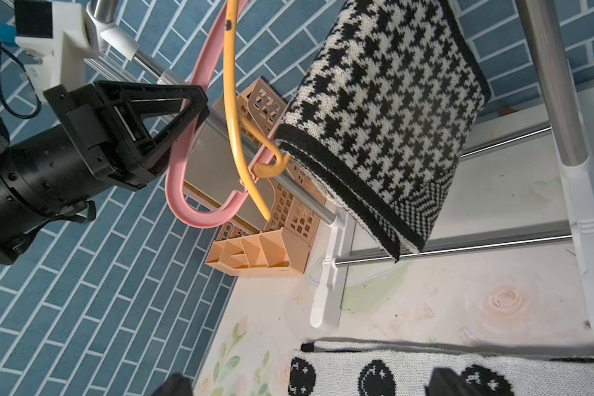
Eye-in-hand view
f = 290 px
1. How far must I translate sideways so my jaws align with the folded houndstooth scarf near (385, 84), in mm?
86 to the right
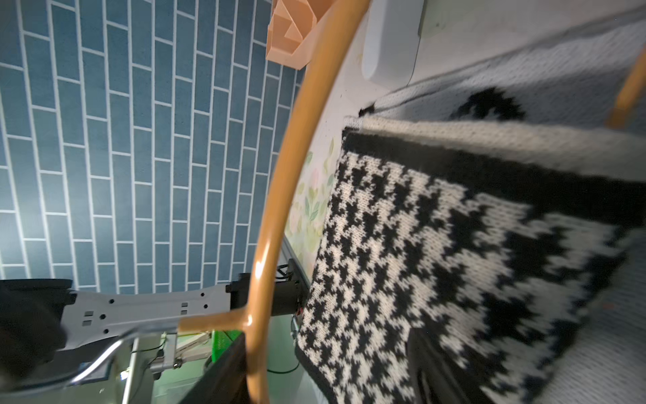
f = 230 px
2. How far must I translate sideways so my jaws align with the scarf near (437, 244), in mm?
74 to the right
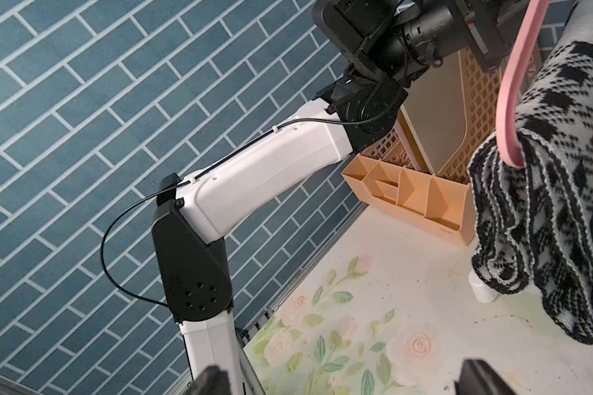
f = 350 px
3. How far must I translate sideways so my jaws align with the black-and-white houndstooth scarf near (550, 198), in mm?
132 to the right
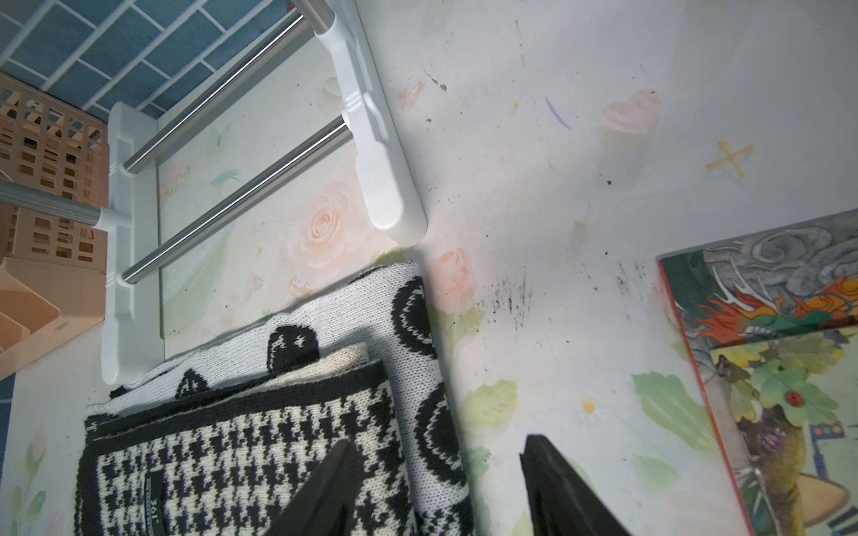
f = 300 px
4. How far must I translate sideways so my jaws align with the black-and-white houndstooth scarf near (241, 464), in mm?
150 to the left
